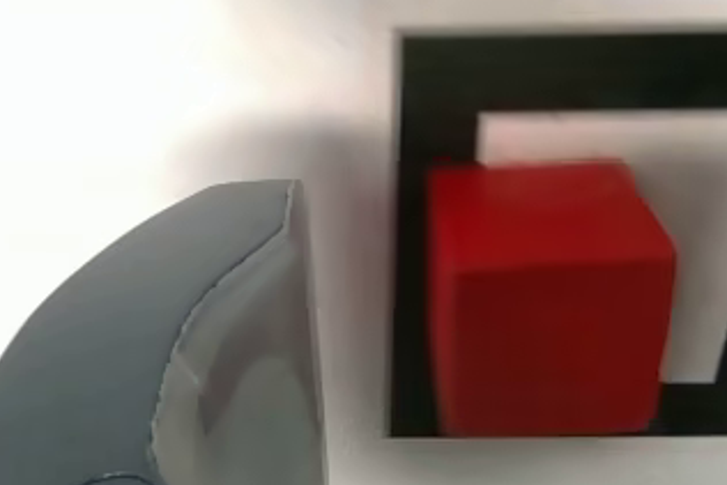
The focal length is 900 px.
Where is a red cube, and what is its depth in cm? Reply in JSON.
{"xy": [551, 272], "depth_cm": 16.0}
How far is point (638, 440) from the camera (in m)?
0.228
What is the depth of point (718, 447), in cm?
22.8
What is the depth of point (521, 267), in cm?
16.0
